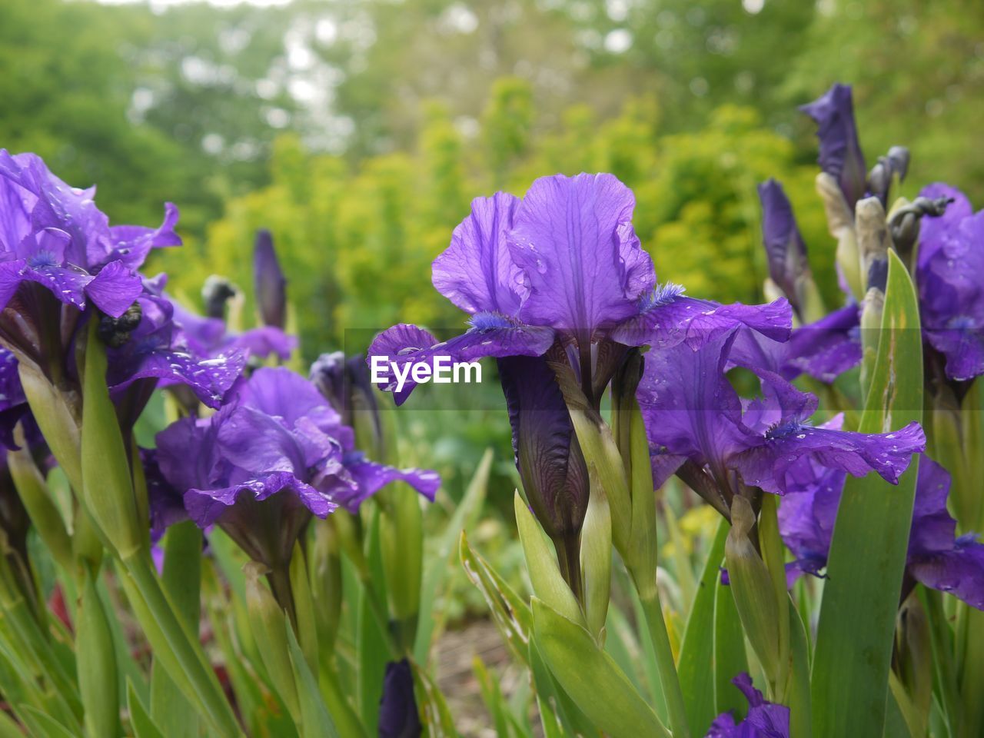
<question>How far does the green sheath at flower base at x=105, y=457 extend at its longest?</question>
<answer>Approx. 4.9 cm.</answer>
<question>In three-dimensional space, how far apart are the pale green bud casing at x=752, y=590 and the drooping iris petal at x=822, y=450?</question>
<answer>Approx. 3.1 cm.</answer>
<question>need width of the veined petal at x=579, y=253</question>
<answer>Approx. 3.0 cm.</answer>
